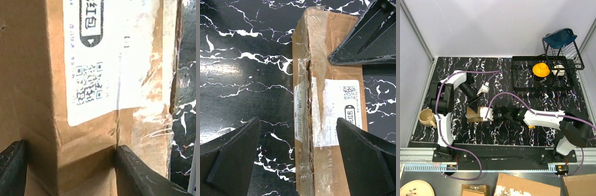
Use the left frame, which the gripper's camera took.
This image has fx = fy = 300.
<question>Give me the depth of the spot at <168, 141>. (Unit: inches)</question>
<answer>approx. 6.4 in</answer>
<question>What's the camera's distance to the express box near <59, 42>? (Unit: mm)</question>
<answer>approx. 108 mm</answer>
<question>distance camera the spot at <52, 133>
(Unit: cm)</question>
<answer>approx. 11.5 cm</answer>
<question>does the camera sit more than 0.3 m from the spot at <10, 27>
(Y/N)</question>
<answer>N</answer>
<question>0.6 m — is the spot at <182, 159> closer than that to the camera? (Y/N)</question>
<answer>Y</answer>
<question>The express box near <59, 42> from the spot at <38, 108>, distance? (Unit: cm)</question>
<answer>approx. 2.9 cm</answer>
